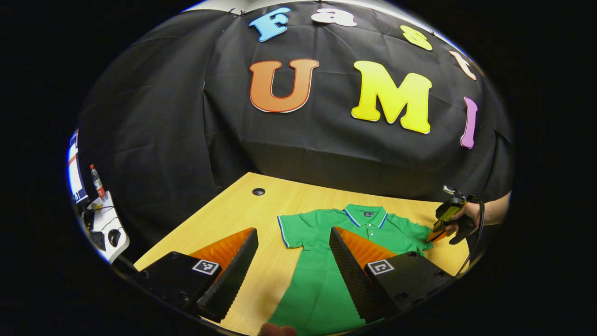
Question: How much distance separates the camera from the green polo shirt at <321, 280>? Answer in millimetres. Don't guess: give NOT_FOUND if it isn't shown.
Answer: 230

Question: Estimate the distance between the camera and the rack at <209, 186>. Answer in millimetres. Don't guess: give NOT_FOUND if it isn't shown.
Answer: NOT_FOUND

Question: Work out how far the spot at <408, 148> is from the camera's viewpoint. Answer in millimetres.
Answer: 473

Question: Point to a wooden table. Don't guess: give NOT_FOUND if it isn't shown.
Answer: <223, 218>

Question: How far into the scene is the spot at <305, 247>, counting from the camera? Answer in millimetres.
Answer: 325

